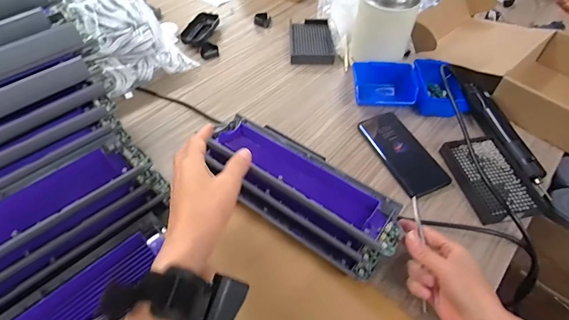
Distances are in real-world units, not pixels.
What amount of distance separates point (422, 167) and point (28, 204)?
1.699ft

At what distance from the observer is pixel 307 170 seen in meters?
0.45

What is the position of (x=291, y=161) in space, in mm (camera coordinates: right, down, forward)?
(10, 3, 460)

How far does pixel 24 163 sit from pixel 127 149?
11.0 cm

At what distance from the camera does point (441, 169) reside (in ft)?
1.70

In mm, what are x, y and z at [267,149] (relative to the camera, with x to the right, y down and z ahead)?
(-25, -15, 476)

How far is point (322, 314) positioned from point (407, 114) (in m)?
0.38

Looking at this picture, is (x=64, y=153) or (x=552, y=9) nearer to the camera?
(x=64, y=153)

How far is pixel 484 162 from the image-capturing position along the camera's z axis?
0.53 m

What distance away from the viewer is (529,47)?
2.326 ft

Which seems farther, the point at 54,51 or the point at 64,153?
the point at 64,153

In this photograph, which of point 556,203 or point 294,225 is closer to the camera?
point 294,225

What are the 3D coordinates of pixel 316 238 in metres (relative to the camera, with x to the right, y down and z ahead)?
(0.039, 0.096, 0.410)

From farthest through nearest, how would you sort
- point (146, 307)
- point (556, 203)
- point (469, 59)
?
point (469, 59)
point (556, 203)
point (146, 307)

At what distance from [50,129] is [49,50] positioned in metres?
0.10

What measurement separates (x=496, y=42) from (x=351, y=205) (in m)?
0.58

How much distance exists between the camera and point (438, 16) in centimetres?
75.4

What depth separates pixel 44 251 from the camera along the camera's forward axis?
14.25 inches

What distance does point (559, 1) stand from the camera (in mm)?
910

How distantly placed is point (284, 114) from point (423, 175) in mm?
254

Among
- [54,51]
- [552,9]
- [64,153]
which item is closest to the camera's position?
[54,51]

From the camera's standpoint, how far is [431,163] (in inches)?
20.65

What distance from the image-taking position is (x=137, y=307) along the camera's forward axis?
0.755 feet
